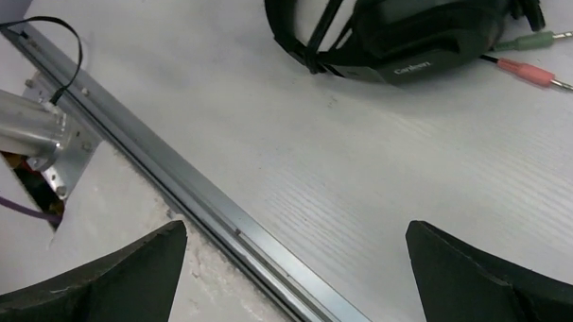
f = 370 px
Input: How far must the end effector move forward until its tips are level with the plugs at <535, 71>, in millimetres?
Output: Approx. 114 millimetres.
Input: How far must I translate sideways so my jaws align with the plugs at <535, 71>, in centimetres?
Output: For the plugs at <535, 71>: 14.8 centimetres to the right.
